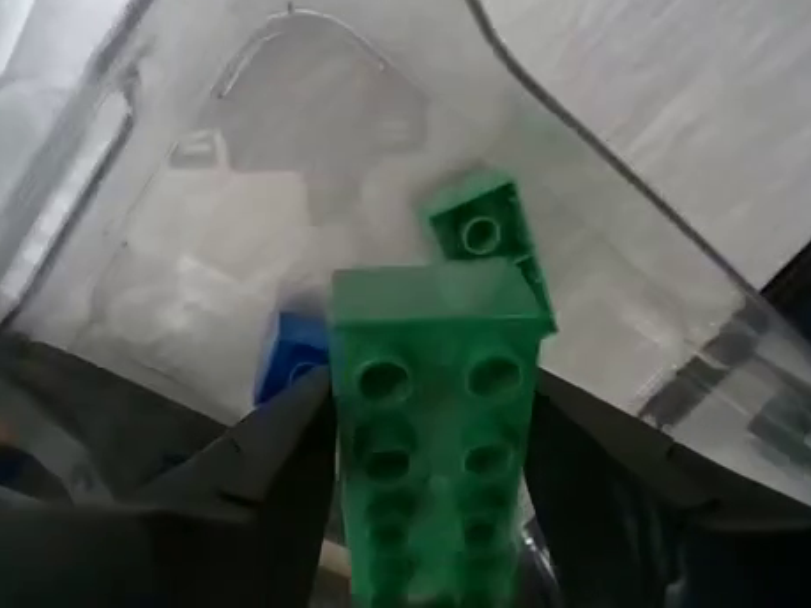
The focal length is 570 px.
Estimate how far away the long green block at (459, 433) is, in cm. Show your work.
Physical size ≈ 2.9 cm
Endpoints: (340, 433), (525, 433)
Size in pixels = 525 - 340 = 185 px
Depth = focal length * physical size / size in pixels = 570 * 2.9 / 185 = 8.9 cm
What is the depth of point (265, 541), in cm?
6.4
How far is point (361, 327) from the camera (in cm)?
8.3
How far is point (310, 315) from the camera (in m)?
0.227
